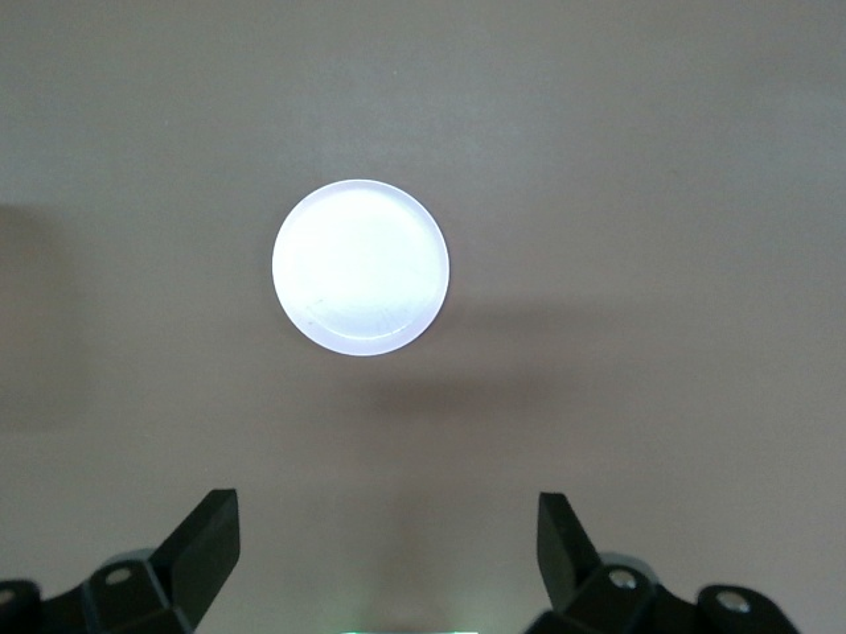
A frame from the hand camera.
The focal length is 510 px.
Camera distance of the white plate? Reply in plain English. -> Looks like 21.6 inches.
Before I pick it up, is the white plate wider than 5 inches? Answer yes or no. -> Yes
